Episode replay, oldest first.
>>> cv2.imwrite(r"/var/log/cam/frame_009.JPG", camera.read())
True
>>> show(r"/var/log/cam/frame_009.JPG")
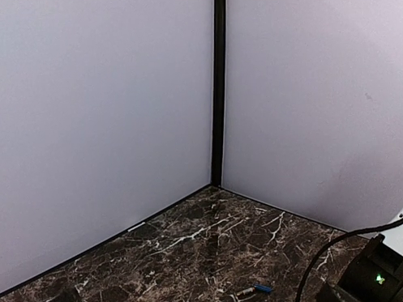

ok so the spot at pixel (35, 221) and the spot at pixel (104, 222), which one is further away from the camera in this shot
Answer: The spot at pixel (104, 222).
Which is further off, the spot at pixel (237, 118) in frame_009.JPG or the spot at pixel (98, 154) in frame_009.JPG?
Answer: The spot at pixel (237, 118) in frame_009.JPG.
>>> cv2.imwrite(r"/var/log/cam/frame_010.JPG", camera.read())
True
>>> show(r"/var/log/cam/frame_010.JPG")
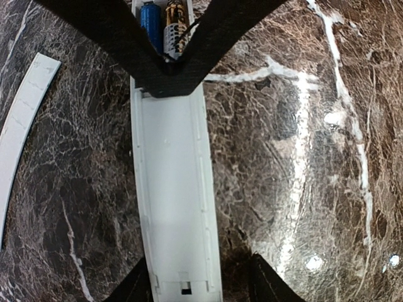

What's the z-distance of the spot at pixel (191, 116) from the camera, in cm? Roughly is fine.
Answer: Approx. 8 cm.
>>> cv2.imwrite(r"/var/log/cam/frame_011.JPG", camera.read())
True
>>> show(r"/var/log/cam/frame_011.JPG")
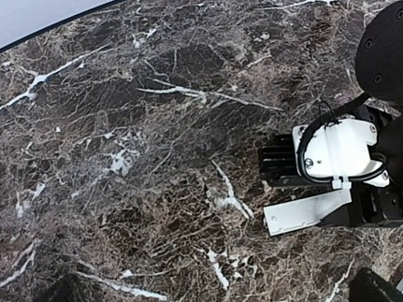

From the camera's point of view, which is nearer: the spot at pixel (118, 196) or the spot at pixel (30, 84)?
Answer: The spot at pixel (118, 196).
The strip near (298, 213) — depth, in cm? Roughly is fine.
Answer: Approx. 31 cm.
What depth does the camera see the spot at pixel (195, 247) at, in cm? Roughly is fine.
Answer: Approx. 29 cm.
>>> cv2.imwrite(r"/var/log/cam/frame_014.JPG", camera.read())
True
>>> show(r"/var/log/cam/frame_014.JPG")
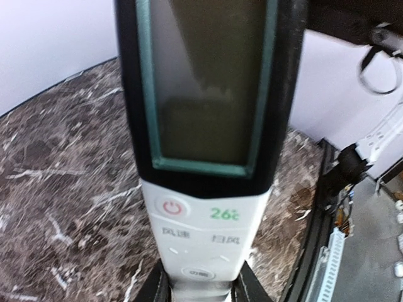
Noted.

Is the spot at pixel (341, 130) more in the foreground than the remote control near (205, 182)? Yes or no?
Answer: No.
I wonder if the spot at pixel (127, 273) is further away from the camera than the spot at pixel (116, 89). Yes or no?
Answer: No.
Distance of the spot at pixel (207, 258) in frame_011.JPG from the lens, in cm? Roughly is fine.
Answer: Approx. 28 cm.
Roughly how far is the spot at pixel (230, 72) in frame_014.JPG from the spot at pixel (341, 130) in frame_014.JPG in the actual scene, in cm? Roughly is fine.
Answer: Approx. 77 cm.
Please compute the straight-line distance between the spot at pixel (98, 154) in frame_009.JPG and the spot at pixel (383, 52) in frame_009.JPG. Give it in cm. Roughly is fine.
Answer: Approx. 80 cm.
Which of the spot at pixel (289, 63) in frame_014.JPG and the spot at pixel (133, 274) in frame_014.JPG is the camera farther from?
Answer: The spot at pixel (133, 274) in frame_014.JPG.
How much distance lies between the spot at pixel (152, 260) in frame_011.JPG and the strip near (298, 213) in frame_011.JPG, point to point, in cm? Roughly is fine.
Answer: Approx. 15 cm.
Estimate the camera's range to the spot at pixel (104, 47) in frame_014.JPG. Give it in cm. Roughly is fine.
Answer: Approx. 58 cm.
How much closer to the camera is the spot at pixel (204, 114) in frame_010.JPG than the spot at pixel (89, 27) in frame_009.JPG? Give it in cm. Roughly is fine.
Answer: 48 cm.
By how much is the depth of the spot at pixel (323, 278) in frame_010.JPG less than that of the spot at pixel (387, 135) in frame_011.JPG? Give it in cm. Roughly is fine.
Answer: 12 cm.
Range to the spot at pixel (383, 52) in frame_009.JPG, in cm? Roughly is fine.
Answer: Approx. 61 cm.
